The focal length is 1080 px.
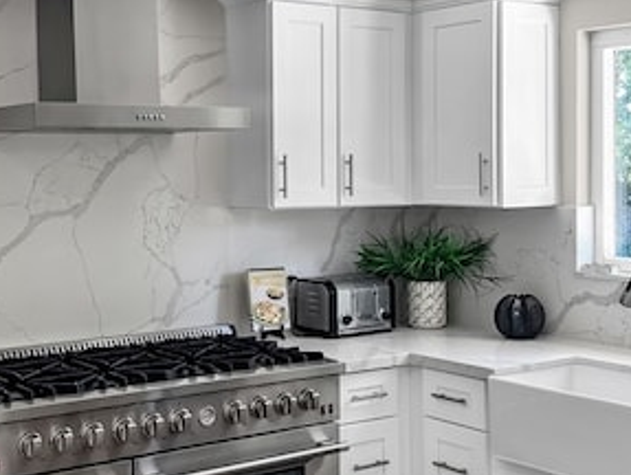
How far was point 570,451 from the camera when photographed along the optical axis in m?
3.32

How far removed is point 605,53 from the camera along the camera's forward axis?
411 cm

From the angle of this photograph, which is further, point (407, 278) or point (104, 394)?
point (407, 278)

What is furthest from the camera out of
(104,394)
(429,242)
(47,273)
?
(429,242)

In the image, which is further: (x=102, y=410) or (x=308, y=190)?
(x=308, y=190)

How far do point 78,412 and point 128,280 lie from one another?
928mm

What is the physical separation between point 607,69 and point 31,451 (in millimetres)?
2523

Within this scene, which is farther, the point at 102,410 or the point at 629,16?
the point at 629,16

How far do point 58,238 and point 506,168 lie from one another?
1623 mm

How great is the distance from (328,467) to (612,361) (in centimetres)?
101

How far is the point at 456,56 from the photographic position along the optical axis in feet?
13.5

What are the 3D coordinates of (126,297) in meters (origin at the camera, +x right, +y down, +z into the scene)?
(-0.69, 0.22, 3.91)

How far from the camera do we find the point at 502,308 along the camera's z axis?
4160 millimetres

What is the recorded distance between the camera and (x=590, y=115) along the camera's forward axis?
417cm

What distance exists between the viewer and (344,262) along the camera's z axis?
4559mm

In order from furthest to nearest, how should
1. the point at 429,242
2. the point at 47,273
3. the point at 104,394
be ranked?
the point at 429,242, the point at 47,273, the point at 104,394

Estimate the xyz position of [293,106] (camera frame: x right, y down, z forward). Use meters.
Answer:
(-0.08, -0.48, 3.95)

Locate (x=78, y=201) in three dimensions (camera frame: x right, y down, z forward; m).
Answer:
(-0.84, -0.13, 3.78)

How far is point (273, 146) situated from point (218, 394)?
100cm

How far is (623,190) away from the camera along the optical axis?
413 cm

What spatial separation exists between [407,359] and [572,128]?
43.1 inches

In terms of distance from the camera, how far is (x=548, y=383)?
375 cm

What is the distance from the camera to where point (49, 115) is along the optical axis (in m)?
3.21
